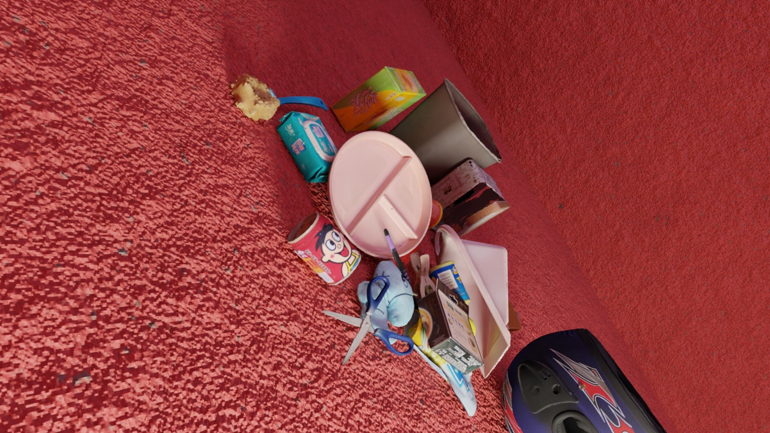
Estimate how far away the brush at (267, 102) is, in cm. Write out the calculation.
Edge pixels: (236, 80), (327, 110)
Real size across the line of sight ≈ 17.0 cm
Size in the image = √((327 − 236)² + (110 − 80)²) = 96 px
Focal length ≈ 550 px
Depth = focal length × real size / size in the image = 550 × 17.0 / 96 = 97.4 cm
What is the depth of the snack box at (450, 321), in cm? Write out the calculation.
Edge pixels: (439, 281), (464, 373)
Real size across the line of sight ≈ 16.5 cm
Size in the image = √((464 − 439)² + (373 − 281)²) = 95 px
Depth = focal length × real size / size in the image = 550 × 16.5 / 95 = 95.5 cm
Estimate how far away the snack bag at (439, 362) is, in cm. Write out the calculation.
Edge pixels: (406, 326), (475, 412)
Real size across the line of sight ≈ 19.3 cm
Size in the image = √((475 − 406)² + (412 − 326)²) = 110 px
Depth = focal length × real size / size in the image = 550 × 19.3 / 110 = 96.5 cm
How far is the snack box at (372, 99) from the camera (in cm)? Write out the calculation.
Edge pixels: (340, 125), (414, 74)
Real size across the line of sight ≈ 20.6 cm
Size in the image = √((414 − 340)² + (125 − 74)²) = 90 px
Depth = focal length × real size / size in the image = 550 × 20.6 / 90 = 125.9 cm
